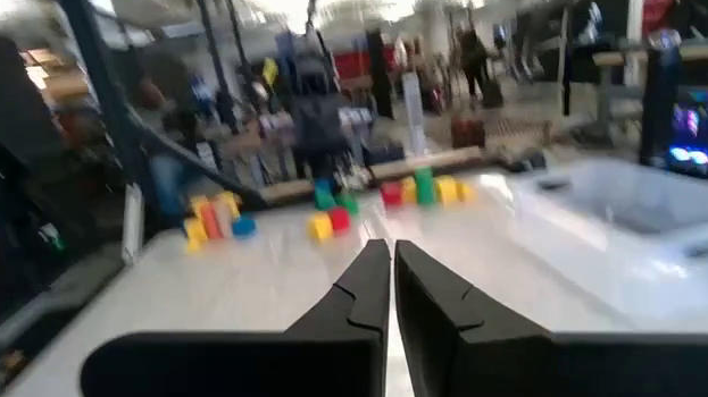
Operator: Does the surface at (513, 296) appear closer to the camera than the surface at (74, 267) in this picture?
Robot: yes
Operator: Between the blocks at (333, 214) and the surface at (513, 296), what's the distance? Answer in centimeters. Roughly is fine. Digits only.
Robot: 31
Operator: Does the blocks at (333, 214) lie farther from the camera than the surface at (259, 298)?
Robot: yes
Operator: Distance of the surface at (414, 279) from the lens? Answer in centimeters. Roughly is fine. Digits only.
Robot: 8
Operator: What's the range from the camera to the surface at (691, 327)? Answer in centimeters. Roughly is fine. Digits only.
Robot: 31
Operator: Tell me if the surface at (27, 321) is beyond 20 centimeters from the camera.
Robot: yes
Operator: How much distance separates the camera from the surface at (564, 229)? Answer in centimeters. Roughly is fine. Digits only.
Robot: 48
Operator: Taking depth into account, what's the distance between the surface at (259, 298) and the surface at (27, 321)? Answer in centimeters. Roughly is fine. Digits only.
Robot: 33
